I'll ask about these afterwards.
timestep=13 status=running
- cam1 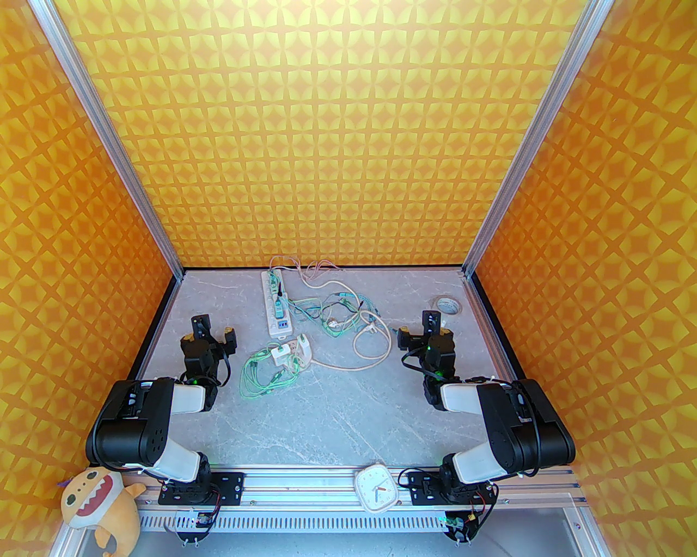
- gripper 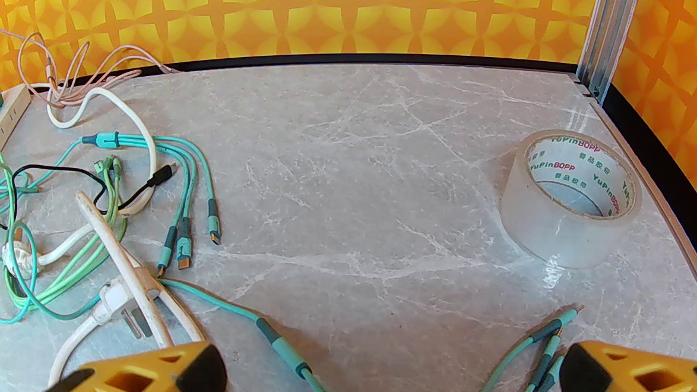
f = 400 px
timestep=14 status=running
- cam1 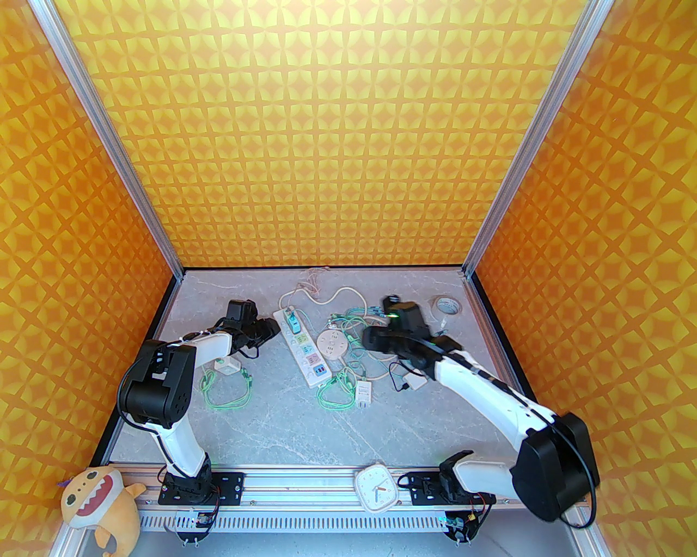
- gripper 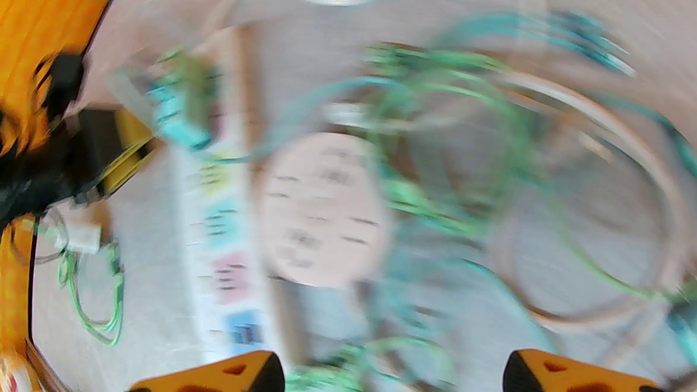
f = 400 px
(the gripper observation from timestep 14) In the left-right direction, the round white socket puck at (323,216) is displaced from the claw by 0.038 metres left.
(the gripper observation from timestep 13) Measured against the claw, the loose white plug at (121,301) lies left.
